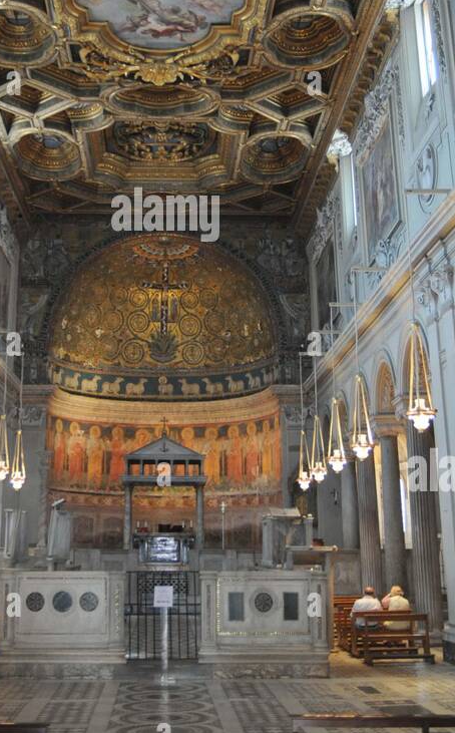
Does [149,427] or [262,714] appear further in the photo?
[149,427]

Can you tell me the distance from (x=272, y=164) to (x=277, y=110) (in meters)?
3.94

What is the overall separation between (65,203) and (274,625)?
18.0m

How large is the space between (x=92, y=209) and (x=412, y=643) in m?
18.3

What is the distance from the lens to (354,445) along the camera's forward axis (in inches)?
810

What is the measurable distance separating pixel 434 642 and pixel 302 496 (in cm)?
987

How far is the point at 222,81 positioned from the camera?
2316cm

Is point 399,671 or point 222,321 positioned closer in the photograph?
point 399,671

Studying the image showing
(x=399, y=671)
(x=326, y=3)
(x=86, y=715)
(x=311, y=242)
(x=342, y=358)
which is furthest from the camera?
(x=311, y=242)

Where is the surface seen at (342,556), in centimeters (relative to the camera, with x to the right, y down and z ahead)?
(262, 432, 2405)

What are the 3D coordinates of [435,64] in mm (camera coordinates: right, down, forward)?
(3441, -4988, 16484)

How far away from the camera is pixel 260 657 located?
52.1 ft

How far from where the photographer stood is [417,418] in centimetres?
1528

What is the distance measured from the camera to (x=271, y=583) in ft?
53.3

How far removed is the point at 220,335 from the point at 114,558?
437 inches

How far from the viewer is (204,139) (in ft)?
90.1

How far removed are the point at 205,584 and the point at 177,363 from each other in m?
18.2

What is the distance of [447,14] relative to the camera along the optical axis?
1578 centimetres

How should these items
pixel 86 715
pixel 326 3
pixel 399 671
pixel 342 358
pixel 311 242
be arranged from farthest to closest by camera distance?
1. pixel 311 242
2. pixel 342 358
3. pixel 326 3
4. pixel 399 671
5. pixel 86 715

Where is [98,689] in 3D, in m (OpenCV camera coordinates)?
(-1.77, 4.37, 14.19)

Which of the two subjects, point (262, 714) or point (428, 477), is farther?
point (428, 477)

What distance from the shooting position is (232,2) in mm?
20006

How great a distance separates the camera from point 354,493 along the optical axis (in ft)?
88.4
